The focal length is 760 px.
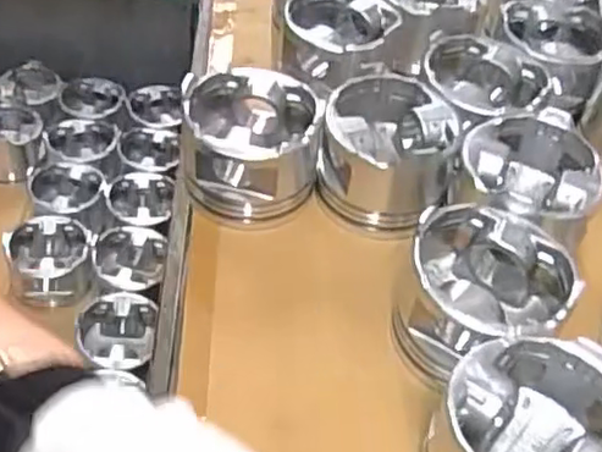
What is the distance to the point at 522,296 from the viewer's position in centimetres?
51.0

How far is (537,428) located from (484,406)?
62mm

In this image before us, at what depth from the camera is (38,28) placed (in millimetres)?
1232

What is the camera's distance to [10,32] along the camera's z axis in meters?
1.247

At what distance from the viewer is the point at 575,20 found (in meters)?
0.708

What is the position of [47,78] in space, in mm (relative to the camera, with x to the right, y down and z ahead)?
(-410, -238, 1212)

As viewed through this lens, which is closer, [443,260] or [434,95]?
[443,260]

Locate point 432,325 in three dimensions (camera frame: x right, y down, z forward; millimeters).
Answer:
(82, 62, 478)

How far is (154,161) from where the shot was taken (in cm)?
113.8

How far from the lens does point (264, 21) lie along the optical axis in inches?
30.86

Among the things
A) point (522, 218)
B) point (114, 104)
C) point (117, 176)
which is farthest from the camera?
point (114, 104)

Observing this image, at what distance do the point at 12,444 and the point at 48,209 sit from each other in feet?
2.732

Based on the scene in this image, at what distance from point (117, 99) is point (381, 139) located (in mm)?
693

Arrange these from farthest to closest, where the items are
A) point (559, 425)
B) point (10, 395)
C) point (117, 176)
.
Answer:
point (117, 176), point (559, 425), point (10, 395)

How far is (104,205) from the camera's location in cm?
102.6

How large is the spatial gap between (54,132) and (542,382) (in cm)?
88.6

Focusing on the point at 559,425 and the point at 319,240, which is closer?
the point at 559,425

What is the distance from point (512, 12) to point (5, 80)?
0.855m

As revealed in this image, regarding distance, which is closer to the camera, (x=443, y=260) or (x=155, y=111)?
(x=443, y=260)

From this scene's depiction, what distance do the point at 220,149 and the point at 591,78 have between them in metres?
0.340

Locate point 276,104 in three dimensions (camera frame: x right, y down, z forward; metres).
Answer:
(-0.019, -0.095, 0.592)

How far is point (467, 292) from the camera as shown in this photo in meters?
0.459

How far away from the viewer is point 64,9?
1.198 meters
